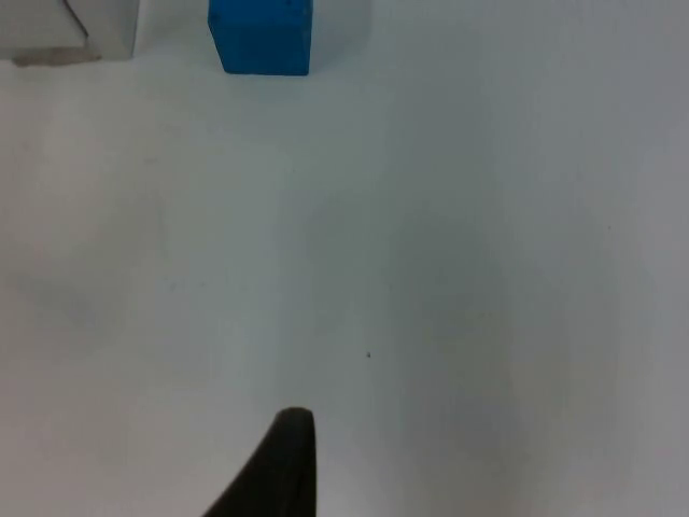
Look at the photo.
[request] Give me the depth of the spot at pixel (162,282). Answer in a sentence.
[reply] From where the picture was taken, the spot at pixel (162,282) is about 36.3 centimetres away.
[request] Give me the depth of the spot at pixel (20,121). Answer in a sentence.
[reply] From where the picture was taken, the spot at pixel (20,121) is about 39.1 centimetres away.
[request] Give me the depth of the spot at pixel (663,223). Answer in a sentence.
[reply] From where the picture was taken, the spot at pixel (663,223) is about 36.6 centimetres away.
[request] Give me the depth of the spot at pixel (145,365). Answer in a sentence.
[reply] From where the picture was taken, the spot at pixel (145,365) is about 35.1 centimetres away.
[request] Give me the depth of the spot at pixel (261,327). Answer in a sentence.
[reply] From where the picture was taken, the spot at pixel (261,327) is about 35.5 centimetres away.
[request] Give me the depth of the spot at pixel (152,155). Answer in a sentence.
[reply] From where the picture was taken, the spot at pixel (152,155) is about 38.3 centimetres away.
